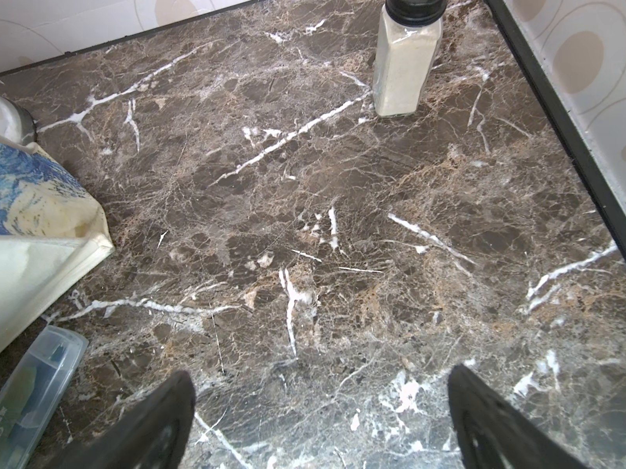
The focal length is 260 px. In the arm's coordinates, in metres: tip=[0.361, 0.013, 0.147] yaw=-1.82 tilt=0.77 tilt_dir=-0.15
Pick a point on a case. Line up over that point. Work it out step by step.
Case: pixel (26, 397)
Going straight down, the gripper lands at: (335, 347)
Error right in the picture ≈ -0.256 m
Error up in the picture ≈ -0.040 m
Picture right, in the arm's axes = (cos(yaw), sin(yaw)) = (cos(-1.82), sin(-1.82)) = (-0.247, -0.969)
Picture up, in the arm's axes = (-sin(yaw), cos(yaw)) = (0.969, -0.247)
Move = error right × picture right + error up × picture up = -0.256 × (-0.247, -0.969) + (-0.040) × (0.969, -0.247) = (0.024, 0.258) m
Goal = tip + move = (0.361, 0.013) + (0.024, 0.258) = (0.385, 0.271) m
Length of the move = √(0.024² + 0.258²) = 0.259 m
Lined up before the move (within 0.02 m)? 0.259 ≥ 0.02, so no
